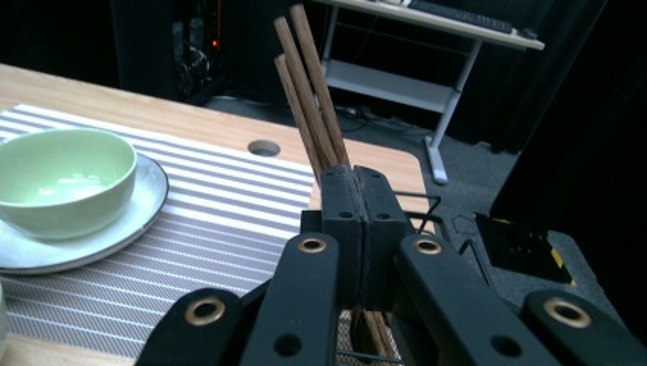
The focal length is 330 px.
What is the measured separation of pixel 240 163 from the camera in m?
0.464

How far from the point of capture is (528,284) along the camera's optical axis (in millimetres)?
1200

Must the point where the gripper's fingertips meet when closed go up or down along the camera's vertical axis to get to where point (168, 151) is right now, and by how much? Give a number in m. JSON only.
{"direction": "up", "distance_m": 0.050}

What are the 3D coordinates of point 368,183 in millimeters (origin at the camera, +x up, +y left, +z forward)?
(0, -14, 103)

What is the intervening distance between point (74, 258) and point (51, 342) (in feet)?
0.241

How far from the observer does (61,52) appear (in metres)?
1.335

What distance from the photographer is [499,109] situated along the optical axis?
6.673 ft

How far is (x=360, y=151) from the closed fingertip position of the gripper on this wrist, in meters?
0.447

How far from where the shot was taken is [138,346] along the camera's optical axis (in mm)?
252

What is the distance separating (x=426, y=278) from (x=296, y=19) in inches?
6.25

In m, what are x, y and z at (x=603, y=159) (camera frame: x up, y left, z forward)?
(0.083, -0.981, 1.147)

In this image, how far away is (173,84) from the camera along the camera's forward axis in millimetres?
1571

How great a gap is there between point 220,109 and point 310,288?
79.50 inches

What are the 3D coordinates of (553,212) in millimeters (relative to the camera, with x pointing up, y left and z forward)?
(-112, -874, 1247)

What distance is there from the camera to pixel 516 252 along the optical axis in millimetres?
1294

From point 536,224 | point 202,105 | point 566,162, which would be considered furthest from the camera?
point 202,105

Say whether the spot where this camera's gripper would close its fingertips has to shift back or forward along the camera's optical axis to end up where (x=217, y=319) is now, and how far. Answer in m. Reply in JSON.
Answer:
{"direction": "back", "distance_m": 0.058}

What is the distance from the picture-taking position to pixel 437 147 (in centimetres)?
195.1

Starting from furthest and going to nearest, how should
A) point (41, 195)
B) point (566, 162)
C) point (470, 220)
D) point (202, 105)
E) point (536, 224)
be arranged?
1. point (202, 105)
2. point (470, 220)
3. point (536, 224)
4. point (566, 162)
5. point (41, 195)

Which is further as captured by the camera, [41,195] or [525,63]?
[525,63]

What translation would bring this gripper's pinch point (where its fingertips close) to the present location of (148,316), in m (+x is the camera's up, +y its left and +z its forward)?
(-0.104, 0.152, 0.160)

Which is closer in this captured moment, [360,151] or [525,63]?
[360,151]

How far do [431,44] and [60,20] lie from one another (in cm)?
167.0

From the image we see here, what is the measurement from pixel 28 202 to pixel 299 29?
12.49 inches

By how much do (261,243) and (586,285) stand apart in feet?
4.643

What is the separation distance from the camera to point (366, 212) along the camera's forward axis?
0.087 m
